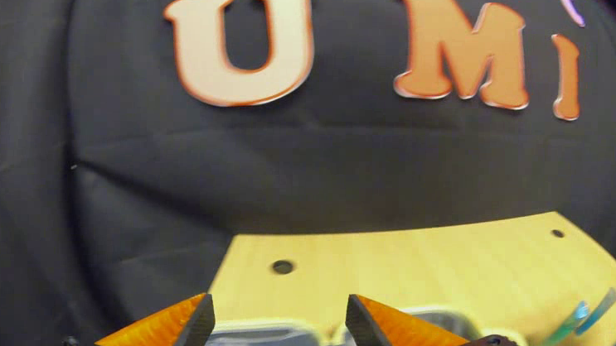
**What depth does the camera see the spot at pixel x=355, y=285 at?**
It's 0.465 m away.

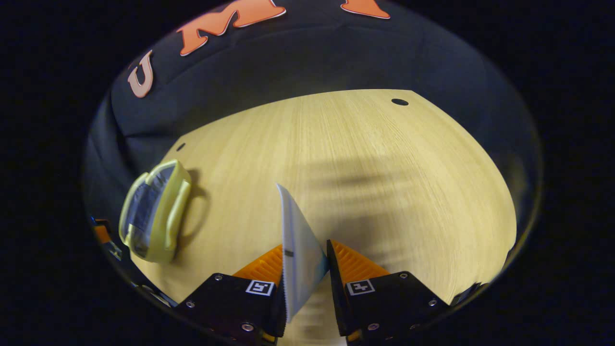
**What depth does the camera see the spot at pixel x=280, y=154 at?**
It's 0.304 m away.

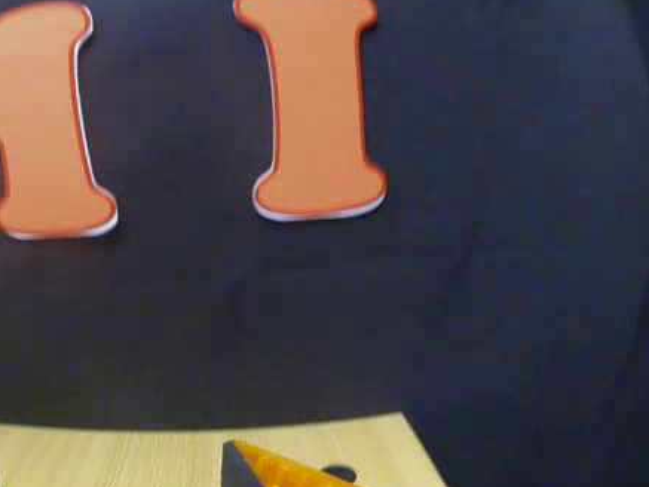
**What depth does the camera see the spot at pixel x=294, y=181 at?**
It's 0.568 m away.

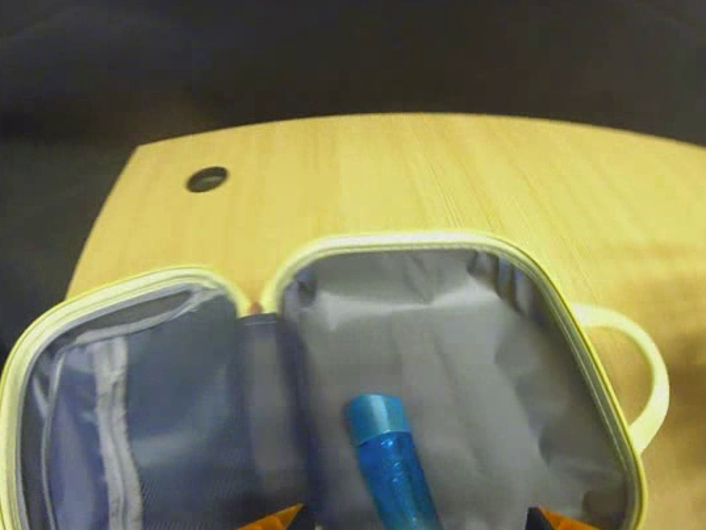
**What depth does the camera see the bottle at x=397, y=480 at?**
It's 0.232 m away.

